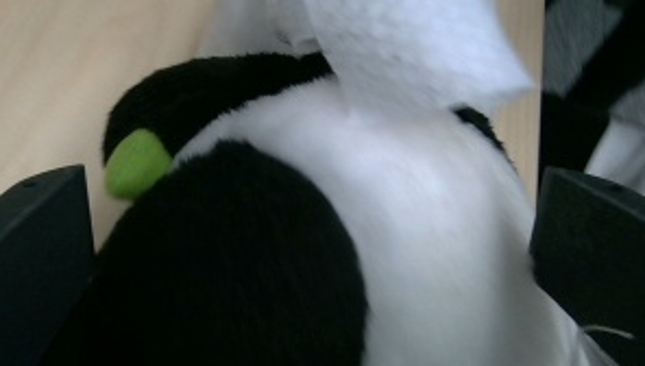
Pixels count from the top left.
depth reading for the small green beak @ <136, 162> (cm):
11.0
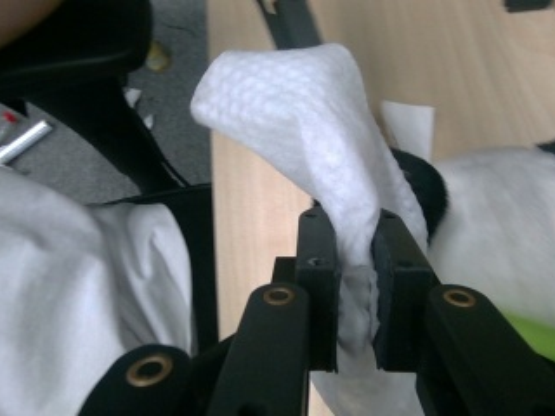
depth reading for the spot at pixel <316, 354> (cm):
7.5
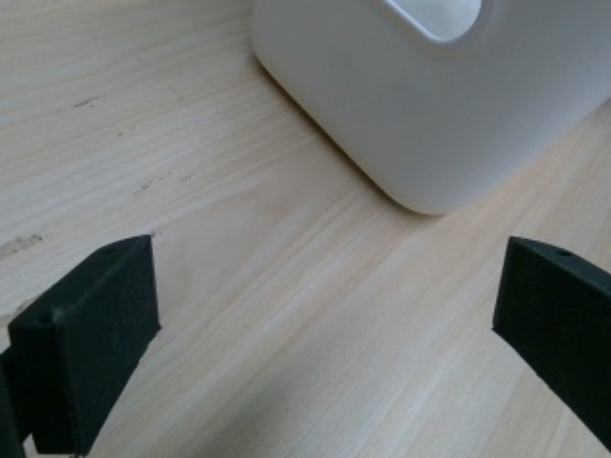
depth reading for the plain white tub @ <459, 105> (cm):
16.9
